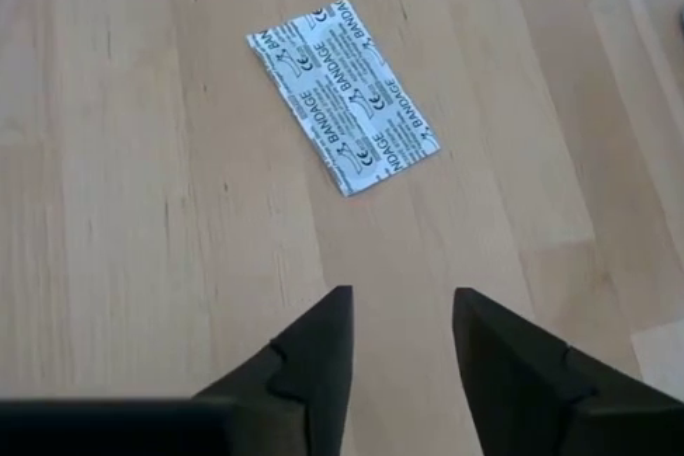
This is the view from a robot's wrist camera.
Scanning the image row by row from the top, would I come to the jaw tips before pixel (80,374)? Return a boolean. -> True.
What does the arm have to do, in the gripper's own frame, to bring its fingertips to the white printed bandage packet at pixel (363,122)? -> Move 1.2 cm left, 2.8 cm up and 12.4 cm forward.
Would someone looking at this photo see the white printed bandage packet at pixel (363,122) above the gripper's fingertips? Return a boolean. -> True.
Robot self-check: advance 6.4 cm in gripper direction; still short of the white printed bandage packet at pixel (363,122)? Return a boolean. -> True
